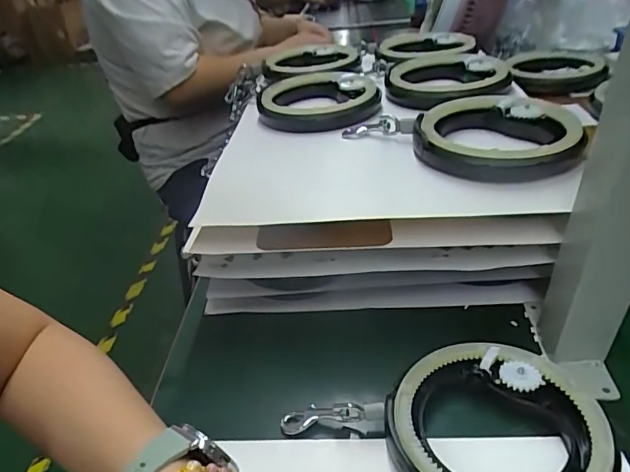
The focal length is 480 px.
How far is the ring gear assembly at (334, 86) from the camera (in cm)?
51.8
